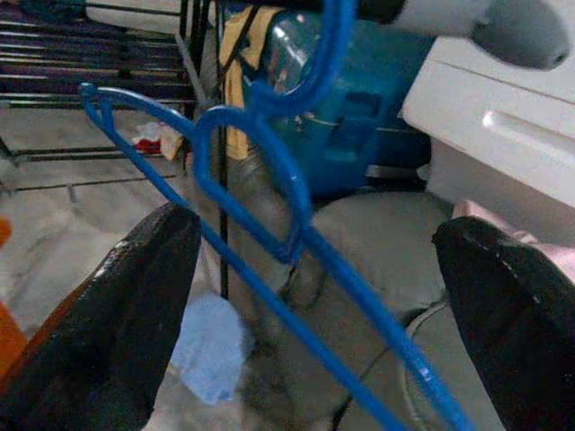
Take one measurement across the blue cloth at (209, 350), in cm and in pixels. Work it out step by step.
Actual size: about 20.7 cm
Edge pixels: (193, 392), (229, 302)
Size in the image = sqrt((229 - 193)^2 + (392 - 302)^2) = 97 px
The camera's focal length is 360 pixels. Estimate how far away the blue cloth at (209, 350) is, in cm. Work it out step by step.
Depth = focal length * actual size / size in the image = 360 * 20.7 / 97 = 76.8 cm
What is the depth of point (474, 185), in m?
0.51
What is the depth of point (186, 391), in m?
0.81
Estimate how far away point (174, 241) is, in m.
0.08
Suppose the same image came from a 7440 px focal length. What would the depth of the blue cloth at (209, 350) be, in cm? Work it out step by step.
Depth = focal length * actual size / size in the image = 7440 * 20.7 / 97 = 1587.7 cm
